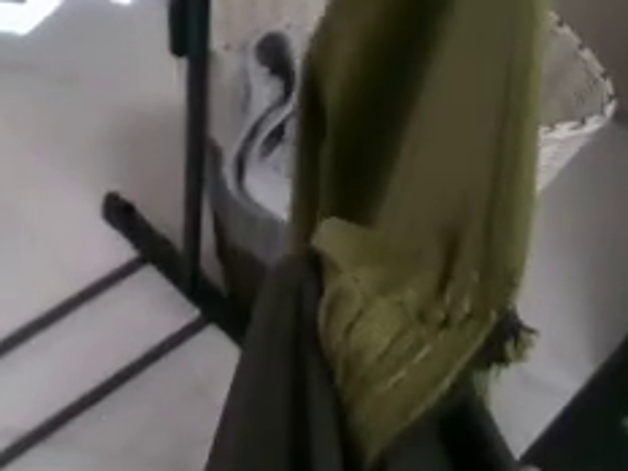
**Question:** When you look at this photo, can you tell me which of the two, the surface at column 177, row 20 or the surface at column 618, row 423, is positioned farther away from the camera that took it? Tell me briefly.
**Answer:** Looks like the surface at column 177, row 20.

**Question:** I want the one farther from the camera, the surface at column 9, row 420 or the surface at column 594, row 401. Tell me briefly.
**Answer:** I'd go with the surface at column 9, row 420.

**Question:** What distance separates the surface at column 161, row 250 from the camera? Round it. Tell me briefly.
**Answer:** 129 cm, roughly.

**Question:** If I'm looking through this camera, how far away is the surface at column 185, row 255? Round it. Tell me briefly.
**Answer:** That's 121 cm.

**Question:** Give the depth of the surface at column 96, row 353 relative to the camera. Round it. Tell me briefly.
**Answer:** Approximately 120 cm.

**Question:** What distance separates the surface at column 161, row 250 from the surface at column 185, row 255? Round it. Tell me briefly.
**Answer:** About 9 cm apart.

